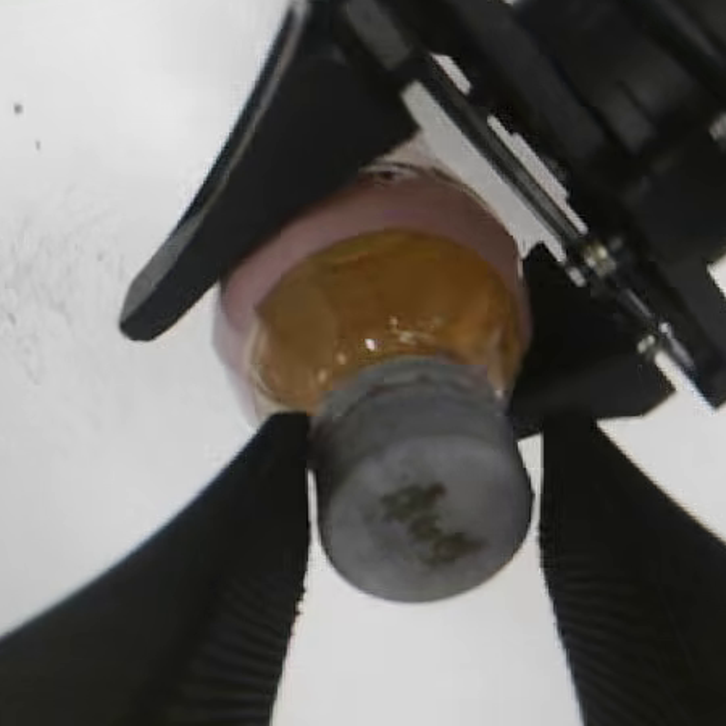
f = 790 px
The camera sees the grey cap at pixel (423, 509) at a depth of 4 inches.
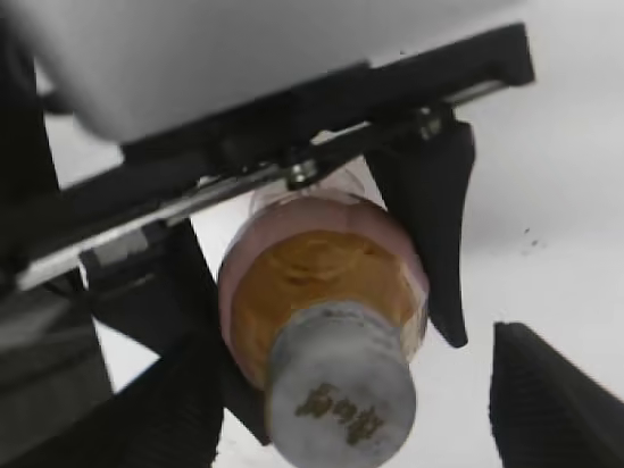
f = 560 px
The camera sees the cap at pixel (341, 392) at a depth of 4 inches.
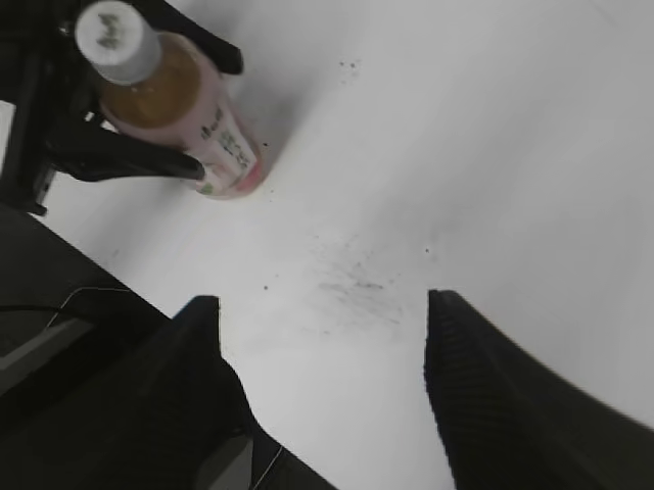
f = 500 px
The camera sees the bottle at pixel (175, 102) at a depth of 9 inches.
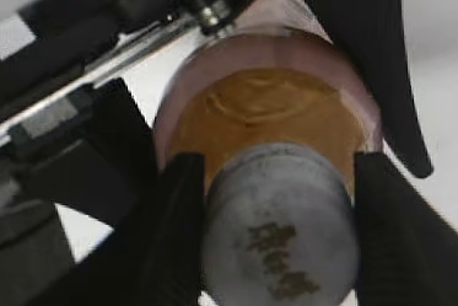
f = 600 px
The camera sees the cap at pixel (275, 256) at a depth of 4 inches.
